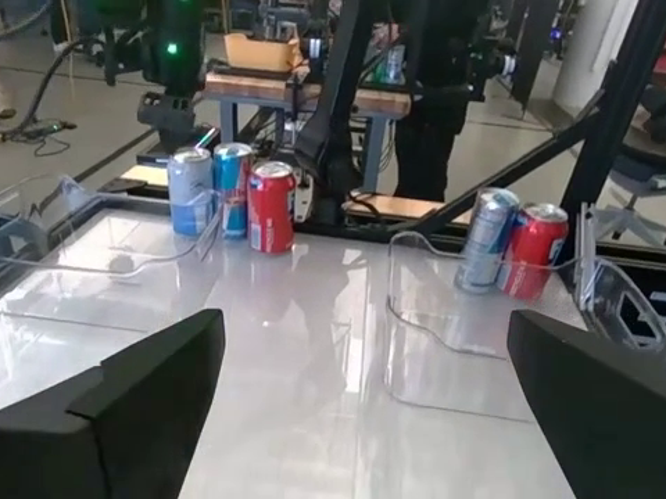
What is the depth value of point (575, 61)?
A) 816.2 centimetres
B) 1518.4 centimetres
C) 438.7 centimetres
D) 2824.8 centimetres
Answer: C
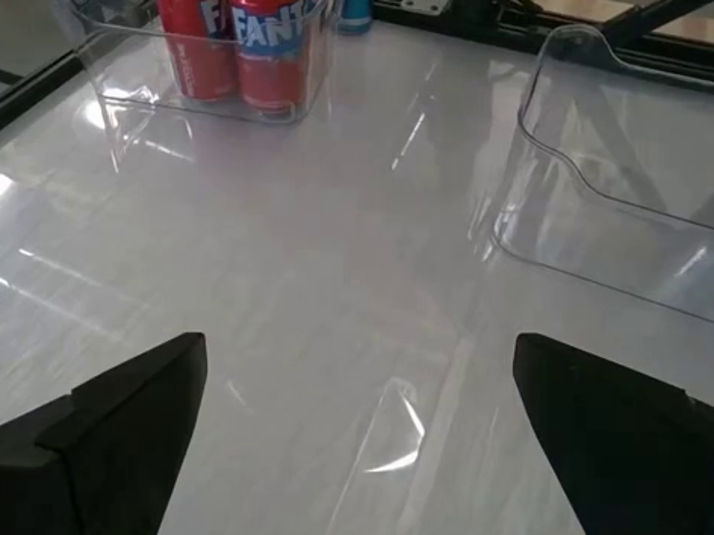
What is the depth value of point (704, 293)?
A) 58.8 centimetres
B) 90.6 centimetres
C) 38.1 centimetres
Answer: C
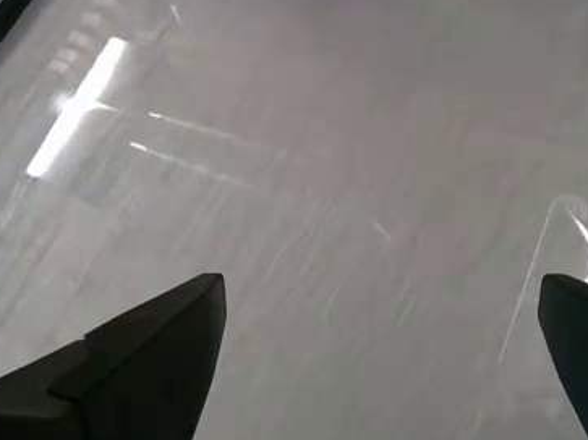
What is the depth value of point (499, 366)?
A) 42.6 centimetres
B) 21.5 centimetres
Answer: B
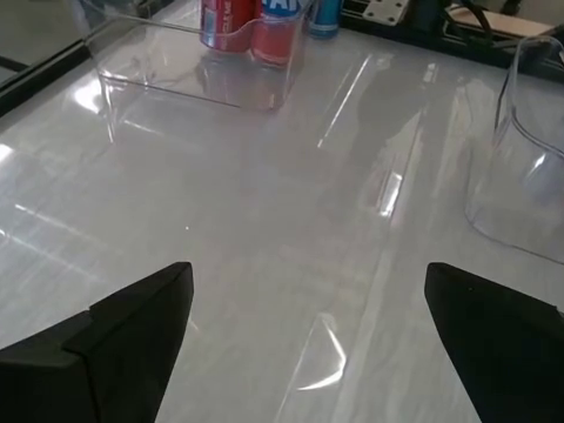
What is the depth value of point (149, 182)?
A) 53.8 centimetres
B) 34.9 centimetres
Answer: B
